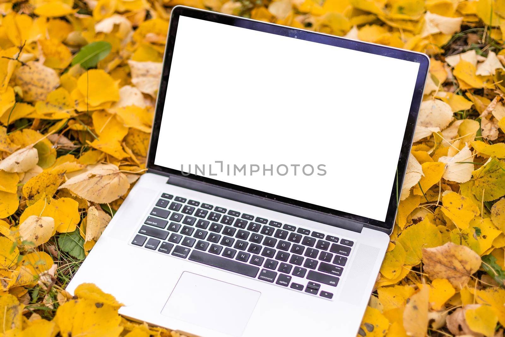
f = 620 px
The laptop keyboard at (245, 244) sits 83.0 cm from the camera.
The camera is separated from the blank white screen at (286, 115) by 84.9 cm.
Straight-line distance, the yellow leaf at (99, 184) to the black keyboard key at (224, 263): 22.4 cm.
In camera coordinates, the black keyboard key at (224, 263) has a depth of 81.6 cm.
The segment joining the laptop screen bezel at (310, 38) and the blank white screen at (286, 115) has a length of 10.8 cm.
